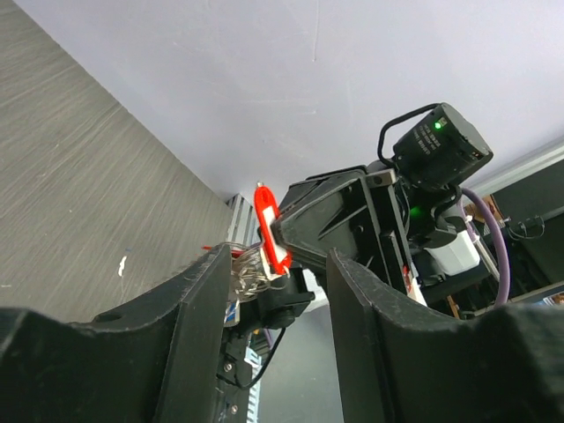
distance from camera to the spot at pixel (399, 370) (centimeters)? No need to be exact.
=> Somewhere near 6 cm.
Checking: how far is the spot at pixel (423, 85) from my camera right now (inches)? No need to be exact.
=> It's 25 in away.
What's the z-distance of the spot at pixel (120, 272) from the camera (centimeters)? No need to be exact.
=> Looks like 44 cm.
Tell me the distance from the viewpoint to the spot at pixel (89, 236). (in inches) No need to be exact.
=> I'd estimate 17 in.
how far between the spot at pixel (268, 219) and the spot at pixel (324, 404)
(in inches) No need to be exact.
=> Close to 24 in.
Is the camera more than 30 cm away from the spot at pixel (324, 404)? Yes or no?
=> Yes.
